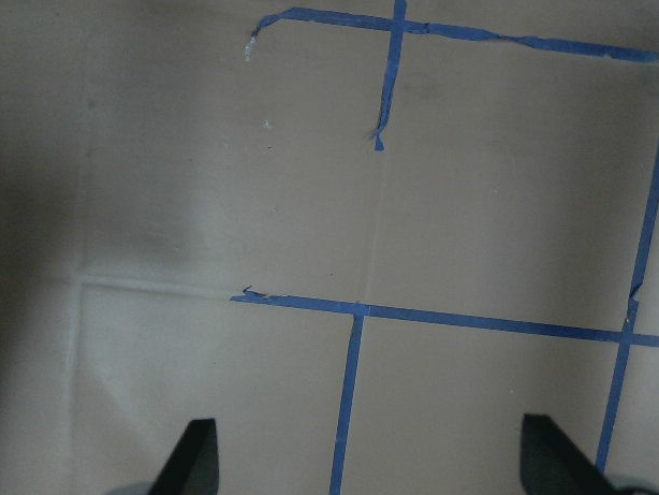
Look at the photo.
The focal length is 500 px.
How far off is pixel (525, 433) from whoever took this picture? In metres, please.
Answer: Around 0.141 m
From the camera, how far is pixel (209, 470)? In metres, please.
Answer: Around 0.137 m
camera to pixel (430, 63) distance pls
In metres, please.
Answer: Around 0.413 m
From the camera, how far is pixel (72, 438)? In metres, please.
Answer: Around 0.455 m
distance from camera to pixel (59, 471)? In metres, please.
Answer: Around 0.459 m
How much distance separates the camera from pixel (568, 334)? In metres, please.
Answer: Around 0.445 m
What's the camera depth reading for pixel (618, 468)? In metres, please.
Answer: Around 0.463 m
